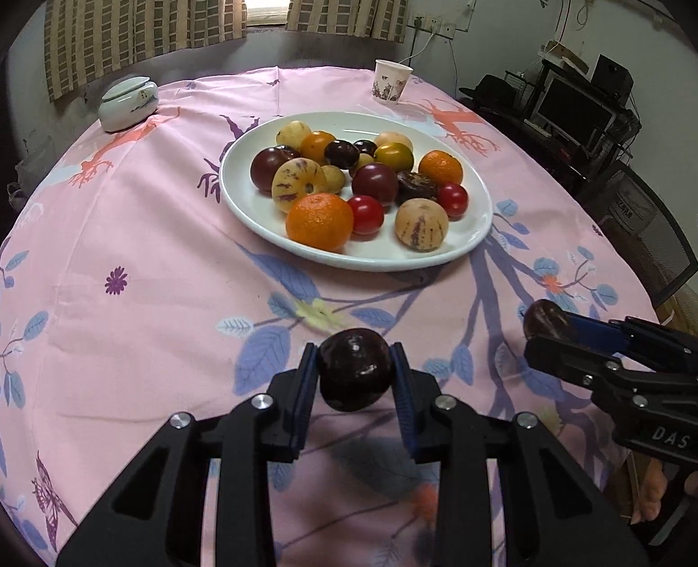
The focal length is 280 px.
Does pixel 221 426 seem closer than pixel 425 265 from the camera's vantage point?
Yes

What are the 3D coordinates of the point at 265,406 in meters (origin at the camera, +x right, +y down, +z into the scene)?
(-0.026, 0.038, 0.076)

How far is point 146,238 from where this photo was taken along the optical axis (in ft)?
0.64

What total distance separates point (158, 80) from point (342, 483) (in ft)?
4.40

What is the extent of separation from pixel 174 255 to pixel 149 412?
0.401 feet

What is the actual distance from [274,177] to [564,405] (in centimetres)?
28.7

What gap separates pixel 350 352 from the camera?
0.11 meters

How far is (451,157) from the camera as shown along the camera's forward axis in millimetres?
245

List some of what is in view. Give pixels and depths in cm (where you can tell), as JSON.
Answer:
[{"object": "mesh chair", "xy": [645, 237]}, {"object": "paper cup", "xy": [391, 82], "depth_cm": 40.6}, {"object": "dark purple round fruit", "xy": [355, 377], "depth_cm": 10.2}, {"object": "monitor", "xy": [573, 109]}, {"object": "white oval plate", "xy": [469, 230]}, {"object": "lidded ceramic jar", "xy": [128, 104]}]

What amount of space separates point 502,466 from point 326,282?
0.515 feet

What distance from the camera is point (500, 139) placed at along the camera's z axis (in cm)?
41.2

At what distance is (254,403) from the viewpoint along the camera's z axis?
78 mm

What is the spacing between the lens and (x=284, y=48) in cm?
79.3

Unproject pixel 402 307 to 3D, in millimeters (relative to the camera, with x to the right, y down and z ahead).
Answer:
(37, 17, 190)

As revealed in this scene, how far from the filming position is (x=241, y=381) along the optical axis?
14.3 cm

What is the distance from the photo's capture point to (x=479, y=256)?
0.23 meters

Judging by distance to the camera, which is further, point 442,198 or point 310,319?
point 442,198

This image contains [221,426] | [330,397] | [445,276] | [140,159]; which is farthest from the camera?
[140,159]
